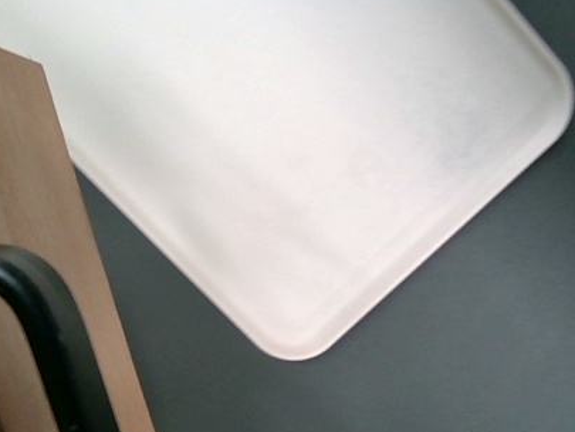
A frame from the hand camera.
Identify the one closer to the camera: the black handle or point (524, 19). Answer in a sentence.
The black handle is closer.
